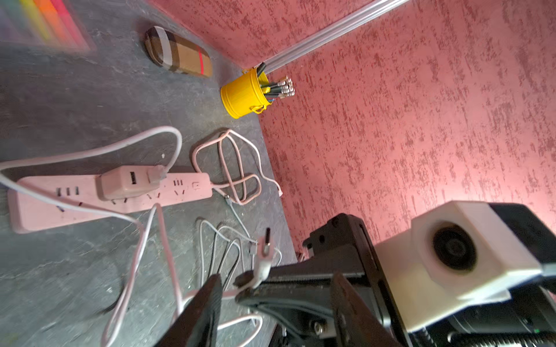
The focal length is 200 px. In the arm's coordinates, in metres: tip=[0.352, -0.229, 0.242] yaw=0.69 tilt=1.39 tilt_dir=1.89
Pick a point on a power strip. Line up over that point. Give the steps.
Power strip: pixel (55, 217)
Spot straight below the gripper: (252, 285)
Error right in the picture: about -0.041 m
Error up in the picture: about 0.060 m
Picture right, in the arm's axes = (cos(yaw), sin(yaw)) = (cos(0.69), sin(0.69)) = (0.771, 0.637)
Picture up, in the arm's axes = (-sin(yaw), cos(yaw)) = (-0.637, 0.771)
Move = error right * picture right + error up * picture up = -0.041 * (0.771, 0.637) + 0.060 * (-0.637, 0.771) = (-0.070, 0.020) m
New position = tip + move = (0.352, -0.229) + (-0.070, 0.020) = (0.282, -0.209) m
Length of the move = sqrt((-0.070)^2 + 0.020^2) = 0.073 m
Already lined up (within 0.02 m)? 0.073 >= 0.02, so no
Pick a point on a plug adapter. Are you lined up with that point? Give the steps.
Plug adapter: pixel (130, 181)
Spot straight below the gripper: (252, 285)
Error right in the picture: about -0.020 m
Error up in the picture: about 0.097 m
Picture right, in the arm's axes = (cos(yaw), sin(yaw)) = (cos(0.69), sin(0.69)) = (0.771, 0.637)
Picture up, in the arm's axes = (-sin(yaw), cos(yaw)) = (-0.637, 0.771)
Move = error right * picture right + error up * picture up = -0.020 * (0.771, 0.637) + 0.097 * (-0.637, 0.771) = (-0.077, 0.062) m
New position = tip + move = (0.352, -0.229) + (-0.077, 0.062) = (0.275, -0.167) m
Length of the move = sqrt((-0.077)^2 + 0.062^2) = 0.099 m
Lined up (within 0.02 m)? 0.099 >= 0.02, so no
